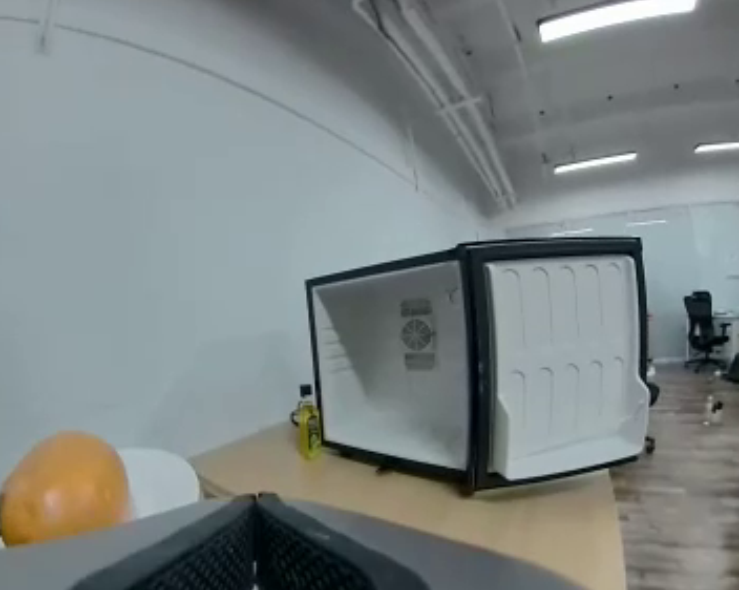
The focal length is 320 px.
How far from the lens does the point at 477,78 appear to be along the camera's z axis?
3.254m

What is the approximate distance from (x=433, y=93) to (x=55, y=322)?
8.851ft

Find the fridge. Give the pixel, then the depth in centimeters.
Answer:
(483, 357), 55.2 centimeters

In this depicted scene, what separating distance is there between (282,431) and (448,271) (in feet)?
2.339

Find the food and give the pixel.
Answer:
(68, 488)

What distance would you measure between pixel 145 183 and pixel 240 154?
0.412 metres

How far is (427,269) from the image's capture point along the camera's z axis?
2.130 feet

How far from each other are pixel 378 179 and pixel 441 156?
1.762 metres

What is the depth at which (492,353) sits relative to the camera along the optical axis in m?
0.553

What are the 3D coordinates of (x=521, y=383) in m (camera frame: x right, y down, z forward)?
(0.277, 0.148, 0.564)

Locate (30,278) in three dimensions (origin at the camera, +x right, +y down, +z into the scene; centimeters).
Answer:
(-71.1, -6.4, 43.1)

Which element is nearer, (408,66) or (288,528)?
(288,528)

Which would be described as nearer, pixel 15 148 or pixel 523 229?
pixel 15 148

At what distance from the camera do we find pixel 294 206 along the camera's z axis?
127.0 cm

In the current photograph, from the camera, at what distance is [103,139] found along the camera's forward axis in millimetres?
616

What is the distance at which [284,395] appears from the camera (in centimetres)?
108.0

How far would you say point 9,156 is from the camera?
15.67 inches

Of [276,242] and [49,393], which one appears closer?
[49,393]

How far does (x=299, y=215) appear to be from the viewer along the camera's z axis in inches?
50.60
